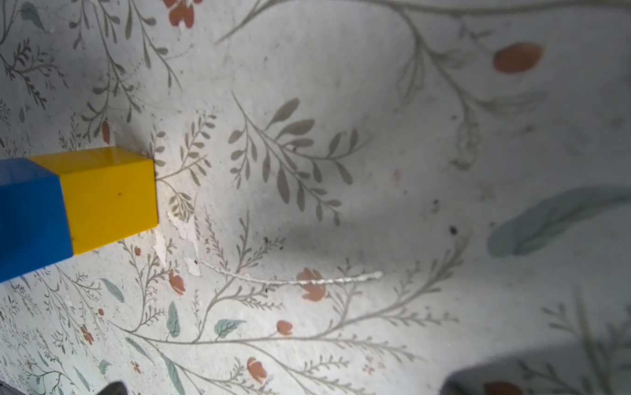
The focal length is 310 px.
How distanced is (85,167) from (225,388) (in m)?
0.119

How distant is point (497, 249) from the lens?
0.081 metres

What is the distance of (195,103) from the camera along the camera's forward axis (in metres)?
0.119

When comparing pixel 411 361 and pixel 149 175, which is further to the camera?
pixel 149 175

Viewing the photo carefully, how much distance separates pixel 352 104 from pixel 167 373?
0.185 m

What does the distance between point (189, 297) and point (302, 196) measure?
0.288 ft

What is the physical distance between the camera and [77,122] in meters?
0.163

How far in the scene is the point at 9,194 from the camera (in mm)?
96

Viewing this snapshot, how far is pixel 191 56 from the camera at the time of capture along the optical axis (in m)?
0.115

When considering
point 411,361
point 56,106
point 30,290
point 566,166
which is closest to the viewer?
point 566,166

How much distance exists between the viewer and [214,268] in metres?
0.135

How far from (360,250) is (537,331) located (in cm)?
4.7

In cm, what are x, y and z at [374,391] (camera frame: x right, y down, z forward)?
(2.0, 6.4, 10.8)

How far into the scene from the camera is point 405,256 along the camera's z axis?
0.304 ft

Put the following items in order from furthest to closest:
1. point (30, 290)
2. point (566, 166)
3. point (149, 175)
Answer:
1. point (30, 290)
2. point (149, 175)
3. point (566, 166)

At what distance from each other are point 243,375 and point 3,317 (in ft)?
1.459

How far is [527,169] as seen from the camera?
0.075m

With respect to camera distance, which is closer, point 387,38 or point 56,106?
point 387,38

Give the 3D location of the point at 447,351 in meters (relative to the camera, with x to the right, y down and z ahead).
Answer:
(0.038, 0.042, 0.093)

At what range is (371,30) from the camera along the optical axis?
0.084 m

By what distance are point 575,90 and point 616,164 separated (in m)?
0.016

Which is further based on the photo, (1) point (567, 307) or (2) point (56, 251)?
(2) point (56, 251)

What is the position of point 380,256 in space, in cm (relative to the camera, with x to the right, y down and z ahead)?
(1.9, 1.7, 9.6)
